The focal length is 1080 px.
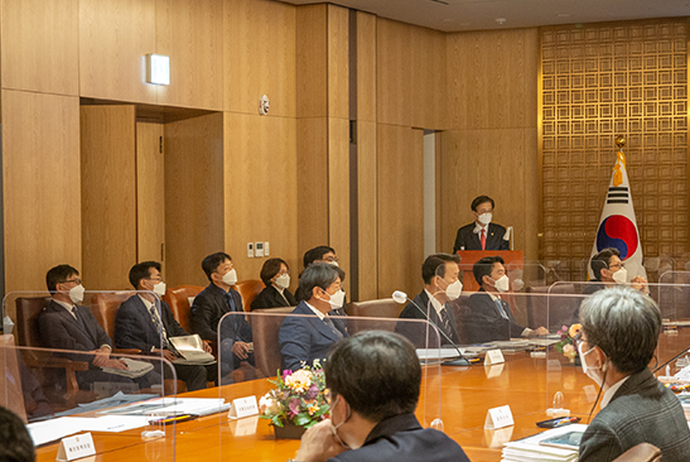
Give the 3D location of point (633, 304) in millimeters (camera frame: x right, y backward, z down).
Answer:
(760, -2783, 194)

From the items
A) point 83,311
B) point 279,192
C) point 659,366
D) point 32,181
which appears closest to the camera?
point 659,366

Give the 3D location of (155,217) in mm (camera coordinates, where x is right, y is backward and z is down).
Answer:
(-1658, -9633, -114)

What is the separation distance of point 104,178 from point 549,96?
485cm

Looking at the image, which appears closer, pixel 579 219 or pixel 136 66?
pixel 136 66

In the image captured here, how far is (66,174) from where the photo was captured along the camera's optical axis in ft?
26.1

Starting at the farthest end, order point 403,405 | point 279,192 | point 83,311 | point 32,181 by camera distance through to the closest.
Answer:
point 279,192 → point 32,181 → point 83,311 → point 403,405

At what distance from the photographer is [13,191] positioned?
7.58m

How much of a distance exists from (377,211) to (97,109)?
10.6 feet

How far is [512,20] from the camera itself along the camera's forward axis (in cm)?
1095

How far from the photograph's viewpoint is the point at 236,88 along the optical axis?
377 inches

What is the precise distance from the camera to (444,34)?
467 inches

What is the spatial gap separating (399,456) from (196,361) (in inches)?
195

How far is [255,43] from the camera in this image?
9.78m

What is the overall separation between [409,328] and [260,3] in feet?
23.0

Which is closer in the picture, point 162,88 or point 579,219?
point 162,88

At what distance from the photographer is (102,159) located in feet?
29.0

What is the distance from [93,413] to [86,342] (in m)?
3.79

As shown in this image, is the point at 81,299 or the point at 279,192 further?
the point at 279,192

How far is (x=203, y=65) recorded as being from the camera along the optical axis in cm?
926

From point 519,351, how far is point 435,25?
23.0 feet

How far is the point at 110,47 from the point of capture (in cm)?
842

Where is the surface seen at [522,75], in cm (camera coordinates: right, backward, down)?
(190, -1145, -167)
